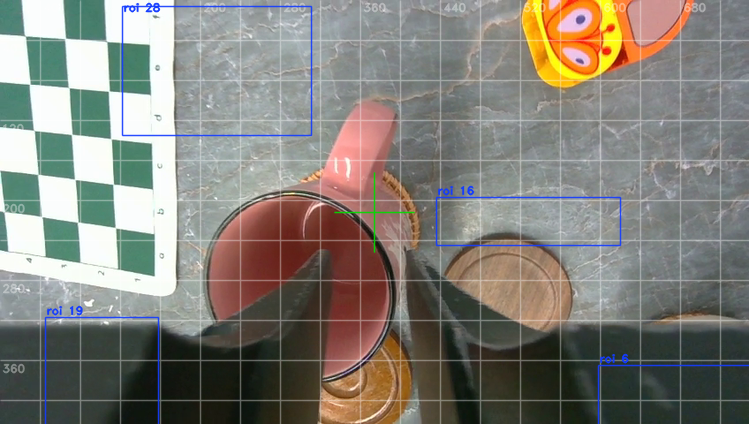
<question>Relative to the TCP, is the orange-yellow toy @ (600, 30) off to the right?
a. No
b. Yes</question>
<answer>b</answer>
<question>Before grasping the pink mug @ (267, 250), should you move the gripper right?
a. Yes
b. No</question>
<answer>b</answer>
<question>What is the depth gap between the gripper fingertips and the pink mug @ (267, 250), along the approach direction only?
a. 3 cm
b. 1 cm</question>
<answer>a</answer>
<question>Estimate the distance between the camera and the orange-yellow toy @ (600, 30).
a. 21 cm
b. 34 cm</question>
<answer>a</answer>
